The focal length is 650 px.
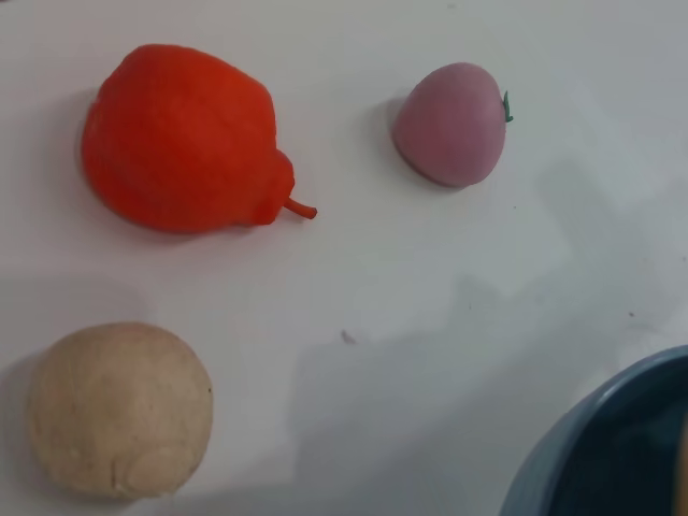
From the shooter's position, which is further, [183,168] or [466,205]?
[466,205]

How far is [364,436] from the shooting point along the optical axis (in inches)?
10.87

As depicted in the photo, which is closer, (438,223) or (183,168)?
(183,168)

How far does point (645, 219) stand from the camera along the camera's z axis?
41.1cm

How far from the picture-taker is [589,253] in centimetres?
37.9

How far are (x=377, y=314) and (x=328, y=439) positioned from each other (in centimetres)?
6.4

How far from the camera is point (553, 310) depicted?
1.143ft

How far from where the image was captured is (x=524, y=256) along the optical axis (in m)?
0.358

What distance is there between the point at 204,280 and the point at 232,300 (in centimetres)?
1.5

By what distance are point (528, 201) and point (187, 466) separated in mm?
250

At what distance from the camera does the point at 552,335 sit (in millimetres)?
340

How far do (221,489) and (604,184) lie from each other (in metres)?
0.299

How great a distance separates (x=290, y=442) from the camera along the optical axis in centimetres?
26.3

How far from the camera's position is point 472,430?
0.297 meters

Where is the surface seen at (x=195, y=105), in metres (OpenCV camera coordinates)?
(-0.052, -0.057, 0.242)

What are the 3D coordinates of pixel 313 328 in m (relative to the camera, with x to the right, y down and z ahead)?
(-0.010, 0.030, 0.290)
